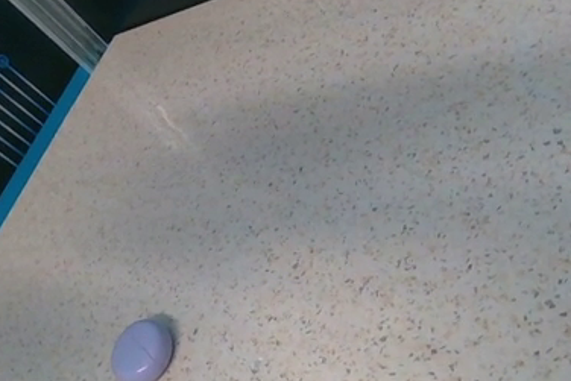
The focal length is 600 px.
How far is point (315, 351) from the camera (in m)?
0.348
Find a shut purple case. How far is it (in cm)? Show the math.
Location: (143, 352)
Opposite edges: (116, 377), (166, 328)
Size in the image = √((166 − 116)² + (377 − 328)²) = 70 px
Physical size ≈ 4.8 cm
Depth = focal length × physical size / size in the image = 600 × 4.8 / 70 = 41.1 cm
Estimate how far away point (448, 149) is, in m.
0.370
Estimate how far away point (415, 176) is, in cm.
37.4
